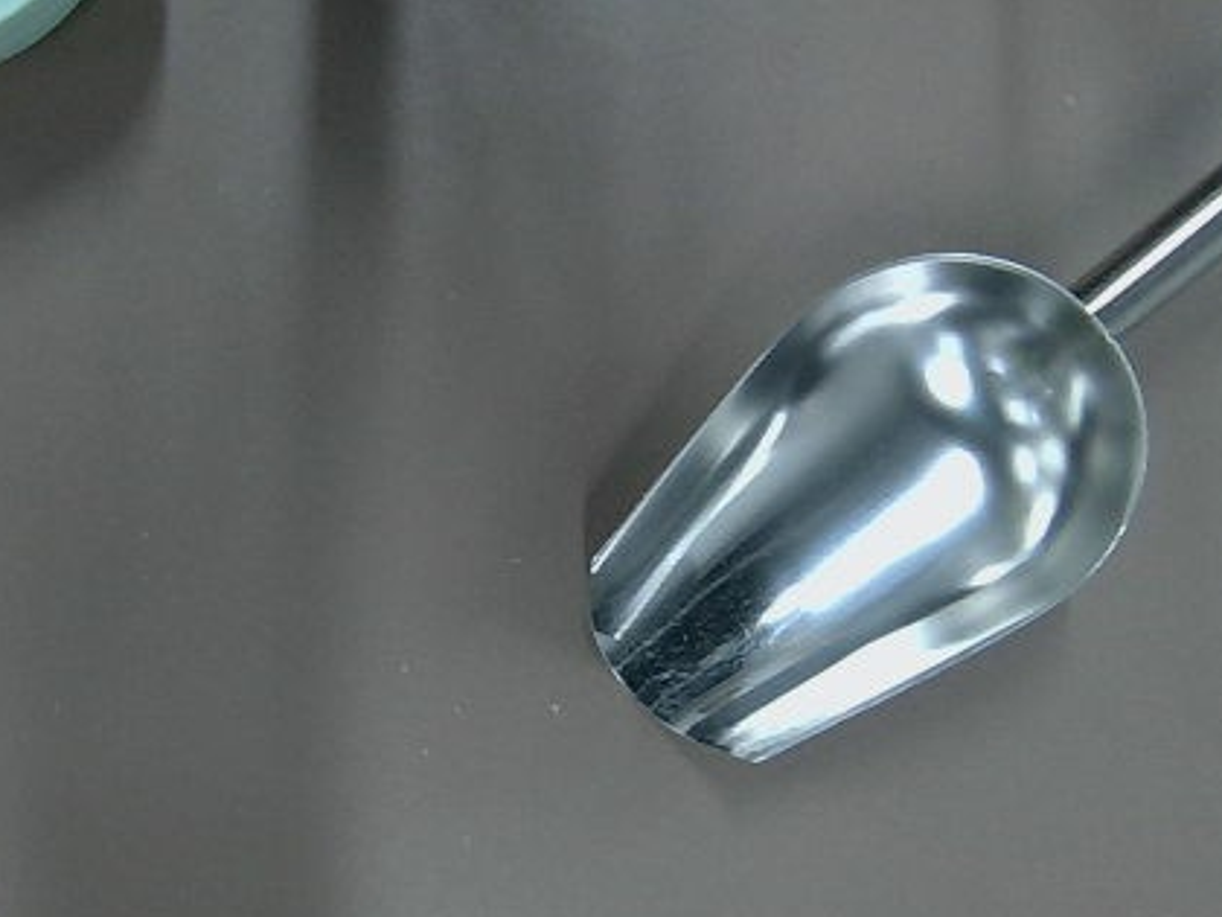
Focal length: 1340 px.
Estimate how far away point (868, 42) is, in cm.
38.5
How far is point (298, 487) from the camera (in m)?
0.381
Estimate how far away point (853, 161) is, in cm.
38.3
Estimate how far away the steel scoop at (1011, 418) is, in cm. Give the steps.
Real span ≈ 9.0 cm
Edge pixels: (928, 257), (1092, 575)
Span in the image = √((1092 - 928)² + (575 - 257)²) = 358 px
Distance from the camera = focal length · real span / span in the image = 1340 · 9.0 / 358 = 33.7 cm
